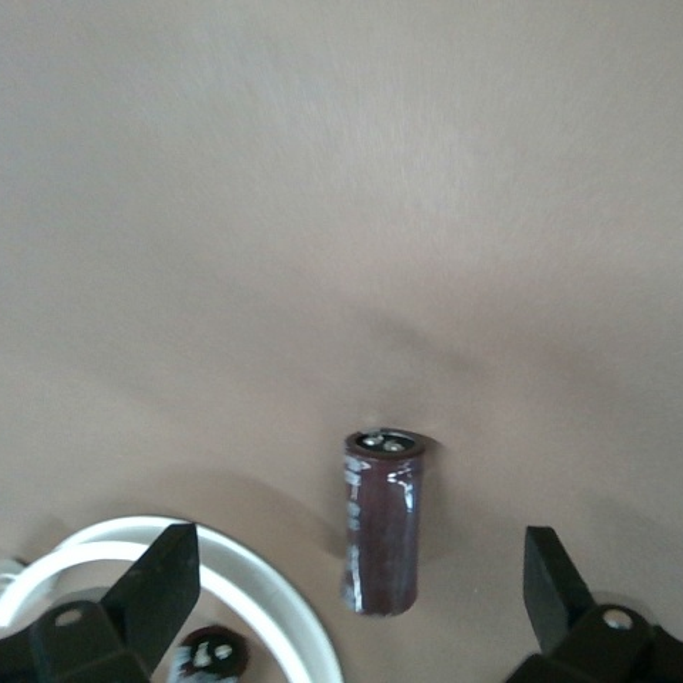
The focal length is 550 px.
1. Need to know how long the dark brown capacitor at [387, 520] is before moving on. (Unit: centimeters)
7 cm
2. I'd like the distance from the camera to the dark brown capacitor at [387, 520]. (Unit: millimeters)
192 mm
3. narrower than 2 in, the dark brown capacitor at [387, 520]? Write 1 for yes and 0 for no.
1
